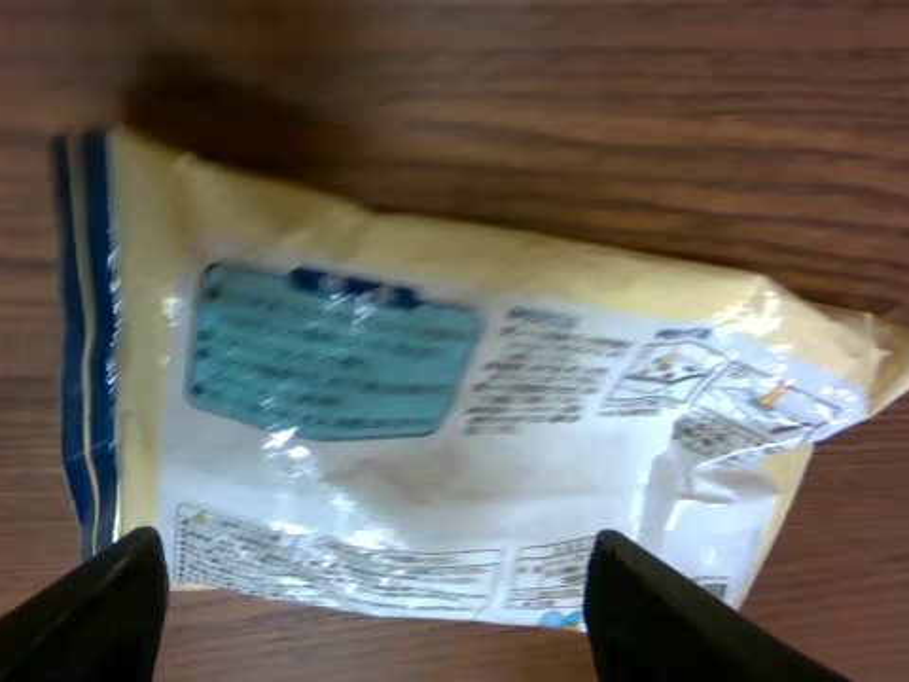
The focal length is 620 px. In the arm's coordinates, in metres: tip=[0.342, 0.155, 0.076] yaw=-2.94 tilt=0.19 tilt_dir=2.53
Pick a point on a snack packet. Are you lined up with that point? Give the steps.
Snack packet: at (389, 396)
Spot straight below the gripper: (340, 341)
Gap right in the picture ≈ 0.012 m
Gap up in the picture ≈ -0.018 m
Picture right, in the arm's axes = (cos(yaw), sin(yaw)) = (cos(-2.94), sin(-2.94)) = (-0.980, -0.200)
Picture up, in the arm's axes = (-sin(yaw), cos(yaw)) = (0.200, -0.980)
Move = gap right · picture right + gap up · picture up = 0.012 · (-0.980, -0.200) + (-0.018) · (0.200, -0.980) = (-0.015, 0.015) m
New position = tip + move = (0.342, 0.155) + (-0.015, 0.015) = (0.327, 0.170) m
Length of the move = √((-0.015)² + 0.015²) = 0.021 m
Lined up (within 0.02 m)? 0.021 ≥ 0.02, so no
